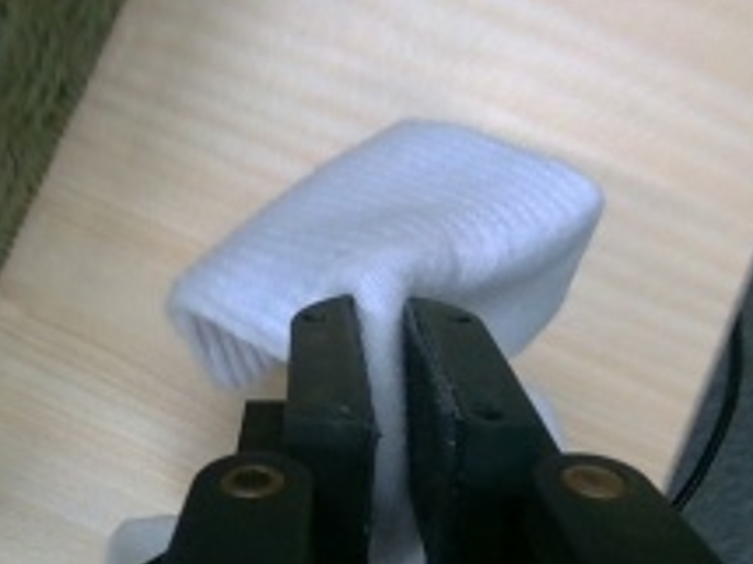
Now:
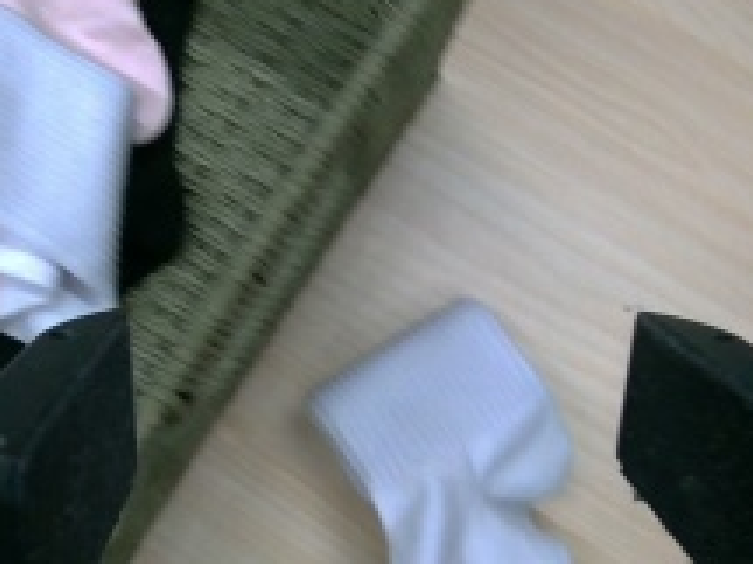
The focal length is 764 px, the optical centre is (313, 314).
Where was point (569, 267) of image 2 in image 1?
[434, 23]
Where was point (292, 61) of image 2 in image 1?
out of view
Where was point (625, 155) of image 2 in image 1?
out of view
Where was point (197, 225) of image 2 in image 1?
out of view
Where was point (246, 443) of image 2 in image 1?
[35, 314]
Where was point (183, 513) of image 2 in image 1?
out of view
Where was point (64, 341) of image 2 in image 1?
on the gripper
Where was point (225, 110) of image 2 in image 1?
out of view
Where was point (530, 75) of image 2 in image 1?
out of view
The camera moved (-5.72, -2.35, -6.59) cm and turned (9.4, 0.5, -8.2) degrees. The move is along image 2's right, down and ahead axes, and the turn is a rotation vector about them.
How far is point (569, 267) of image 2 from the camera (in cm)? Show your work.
In image 1: (434, 23)
Lens distortion: small
With the camera's turn undone = (434, 23) rotated by (-9.4, -0.5, 8.2) degrees = (452, 178)
Parallax in x = 452 - 569 = -117 px
Pixels from centre = 452 - 313 = 139 px
Depth = (focal length * move right - pixels from centre * move ahead) / parallax = (764 * (-5.72) - 139 * (-6.59)) / (-117) = (-4370.08 - (-916.01)) / (-117) = -3454.07 / (-117) = 29.5 cm
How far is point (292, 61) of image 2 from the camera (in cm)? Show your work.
In image 1: out of view, so can't triangulate
Depth: about 30.1 cm
